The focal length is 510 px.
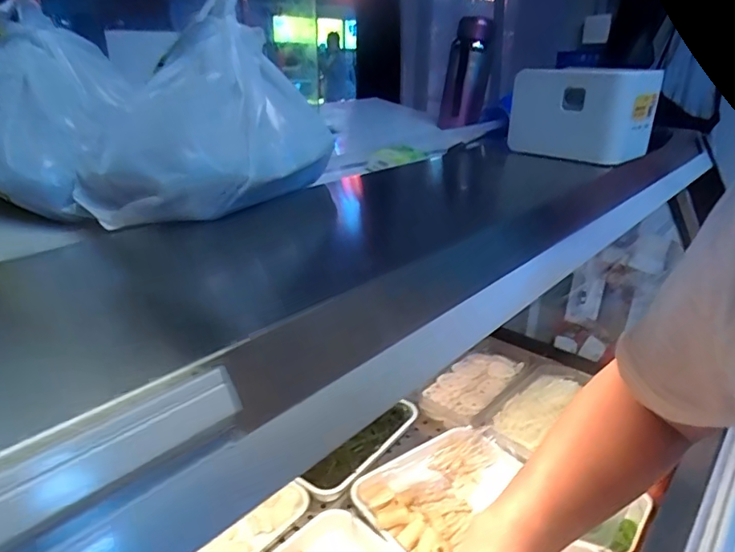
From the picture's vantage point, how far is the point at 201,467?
0.682ft

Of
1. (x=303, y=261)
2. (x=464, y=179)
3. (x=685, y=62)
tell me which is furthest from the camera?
(x=685, y=62)

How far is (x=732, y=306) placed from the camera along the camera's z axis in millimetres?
292

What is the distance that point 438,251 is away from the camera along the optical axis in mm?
349

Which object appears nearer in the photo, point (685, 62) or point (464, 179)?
point (464, 179)

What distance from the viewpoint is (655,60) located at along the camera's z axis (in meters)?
1.796

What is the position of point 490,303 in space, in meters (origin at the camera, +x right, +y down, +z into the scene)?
(0.089, 0.020, 0.369)

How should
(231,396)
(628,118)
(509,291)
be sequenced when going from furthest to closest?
1. (628,118)
2. (509,291)
3. (231,396)

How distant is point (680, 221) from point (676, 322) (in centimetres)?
69.7

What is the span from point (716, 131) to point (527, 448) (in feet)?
4.524

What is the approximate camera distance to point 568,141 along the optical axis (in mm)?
631

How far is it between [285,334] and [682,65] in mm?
2044

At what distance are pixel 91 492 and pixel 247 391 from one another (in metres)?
0.072

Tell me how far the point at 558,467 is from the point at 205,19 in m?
0.468

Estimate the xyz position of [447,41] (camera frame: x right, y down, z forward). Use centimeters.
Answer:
(22.8, -66.9, 145.7)

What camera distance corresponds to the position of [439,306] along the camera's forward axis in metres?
0.328

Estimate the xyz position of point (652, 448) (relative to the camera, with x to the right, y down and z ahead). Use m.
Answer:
(0.246, 0.149, 0.440)

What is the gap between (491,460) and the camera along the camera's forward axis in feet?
3.059

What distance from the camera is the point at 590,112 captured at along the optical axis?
1.999ft

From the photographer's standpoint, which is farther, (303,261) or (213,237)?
(303,261)

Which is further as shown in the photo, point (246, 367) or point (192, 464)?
point (246, 367)

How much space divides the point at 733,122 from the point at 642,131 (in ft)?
4.522

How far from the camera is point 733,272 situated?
291 millimetres
